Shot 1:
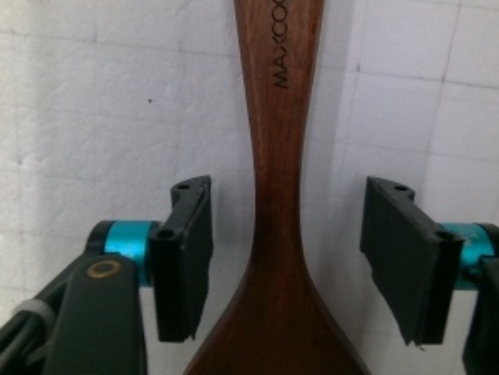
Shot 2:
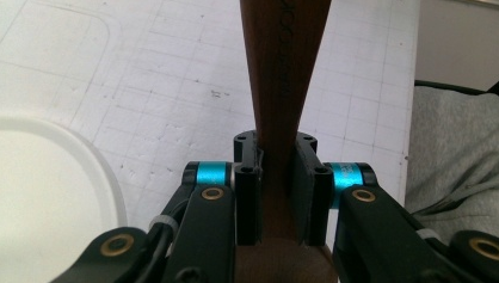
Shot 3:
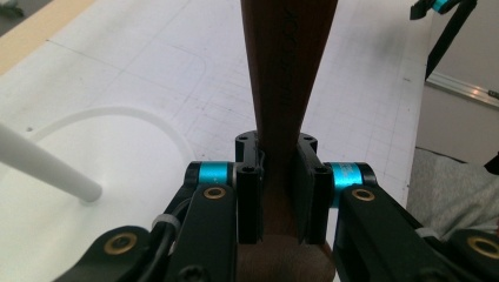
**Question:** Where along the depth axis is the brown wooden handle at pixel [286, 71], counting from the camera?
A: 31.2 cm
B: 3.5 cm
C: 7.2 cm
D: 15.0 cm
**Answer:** C

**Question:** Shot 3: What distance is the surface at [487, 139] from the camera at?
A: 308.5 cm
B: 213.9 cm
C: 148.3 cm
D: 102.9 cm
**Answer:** D

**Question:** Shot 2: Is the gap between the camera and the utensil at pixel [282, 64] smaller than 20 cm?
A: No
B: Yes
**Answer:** B

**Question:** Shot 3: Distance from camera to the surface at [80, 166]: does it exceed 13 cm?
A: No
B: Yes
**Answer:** B

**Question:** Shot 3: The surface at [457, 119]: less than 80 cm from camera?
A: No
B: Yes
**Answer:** A

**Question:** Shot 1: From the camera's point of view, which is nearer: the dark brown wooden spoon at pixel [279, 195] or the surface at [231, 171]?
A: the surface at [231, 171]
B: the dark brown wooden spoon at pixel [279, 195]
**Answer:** B

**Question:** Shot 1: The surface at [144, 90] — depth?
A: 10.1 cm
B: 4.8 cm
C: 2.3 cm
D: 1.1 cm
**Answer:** A

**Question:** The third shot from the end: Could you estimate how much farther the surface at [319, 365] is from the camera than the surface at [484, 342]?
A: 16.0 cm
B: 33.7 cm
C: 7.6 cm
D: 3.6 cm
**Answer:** D

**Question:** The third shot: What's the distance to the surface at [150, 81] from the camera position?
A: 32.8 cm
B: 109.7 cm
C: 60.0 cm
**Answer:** A

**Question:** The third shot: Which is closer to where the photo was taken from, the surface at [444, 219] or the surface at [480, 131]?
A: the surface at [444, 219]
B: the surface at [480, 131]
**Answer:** A

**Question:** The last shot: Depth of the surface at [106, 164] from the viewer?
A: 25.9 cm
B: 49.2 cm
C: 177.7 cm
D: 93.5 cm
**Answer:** A

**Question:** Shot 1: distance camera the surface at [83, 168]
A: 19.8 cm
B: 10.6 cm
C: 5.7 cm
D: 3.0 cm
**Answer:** B

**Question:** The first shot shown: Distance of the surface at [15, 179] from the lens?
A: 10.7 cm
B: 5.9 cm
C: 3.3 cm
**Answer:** A

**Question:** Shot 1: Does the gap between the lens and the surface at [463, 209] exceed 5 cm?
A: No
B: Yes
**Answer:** B

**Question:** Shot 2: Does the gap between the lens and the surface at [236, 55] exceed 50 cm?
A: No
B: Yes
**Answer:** A

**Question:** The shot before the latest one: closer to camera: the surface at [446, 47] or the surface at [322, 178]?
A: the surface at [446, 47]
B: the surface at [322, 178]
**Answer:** B

